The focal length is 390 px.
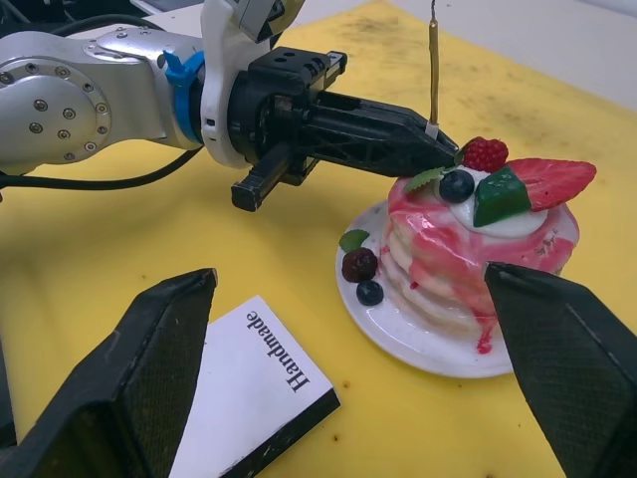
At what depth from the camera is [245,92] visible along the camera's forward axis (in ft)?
0.61

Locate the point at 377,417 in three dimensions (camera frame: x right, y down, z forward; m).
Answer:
(0.027, 0.085, 0.180)

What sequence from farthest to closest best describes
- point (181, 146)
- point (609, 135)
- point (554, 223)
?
point (609, 135) > point (181, 146) > point (554, 223)

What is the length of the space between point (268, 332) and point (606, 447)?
0.15 meters

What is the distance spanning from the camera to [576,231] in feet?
0.54

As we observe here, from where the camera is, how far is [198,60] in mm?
197

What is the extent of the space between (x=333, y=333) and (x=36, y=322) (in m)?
0.17

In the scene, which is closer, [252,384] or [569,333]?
[569,333]

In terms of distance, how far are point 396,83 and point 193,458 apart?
1.180 ft

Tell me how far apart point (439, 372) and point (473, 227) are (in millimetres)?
73

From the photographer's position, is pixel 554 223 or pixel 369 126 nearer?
pixel 554 223

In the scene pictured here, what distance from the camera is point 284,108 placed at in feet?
0.61

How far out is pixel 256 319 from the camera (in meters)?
0.20

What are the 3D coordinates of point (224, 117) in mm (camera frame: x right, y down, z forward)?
(-47, -59, 191)

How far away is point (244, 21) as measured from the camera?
0.16m

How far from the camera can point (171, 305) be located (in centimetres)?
7.5

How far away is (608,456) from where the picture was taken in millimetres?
63

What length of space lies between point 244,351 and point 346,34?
413 mm

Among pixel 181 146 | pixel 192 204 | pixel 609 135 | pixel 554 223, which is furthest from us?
pixel 609 135

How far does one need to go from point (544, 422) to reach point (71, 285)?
0.808 ft

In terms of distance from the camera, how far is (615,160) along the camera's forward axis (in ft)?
1.00

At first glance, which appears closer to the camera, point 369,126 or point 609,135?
point 369,126

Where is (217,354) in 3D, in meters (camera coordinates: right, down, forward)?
(-0.051, 0.058, 0.191)
